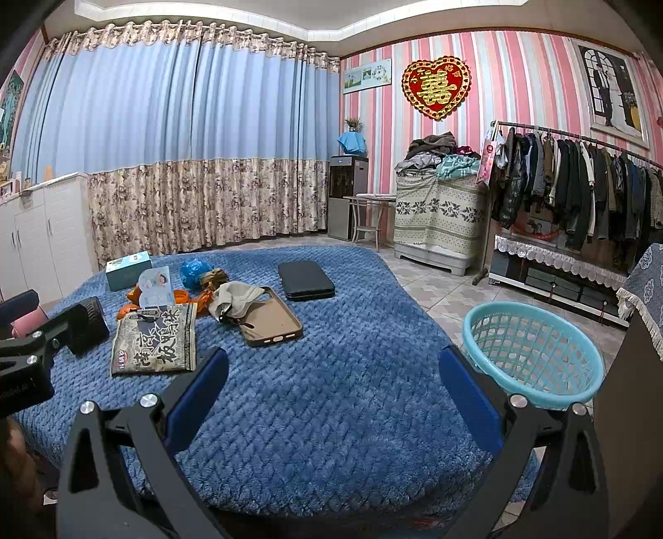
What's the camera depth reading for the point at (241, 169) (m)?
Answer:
The camera is 2.43 meters from the point at (241, 169).
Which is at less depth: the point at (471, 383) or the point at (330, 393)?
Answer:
The point at (471, 383) is in front.
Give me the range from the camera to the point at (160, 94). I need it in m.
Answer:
The camera is 1.53 meters from the point at (160, 94).
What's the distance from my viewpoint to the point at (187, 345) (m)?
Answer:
Somewhere near 0.24 meters.
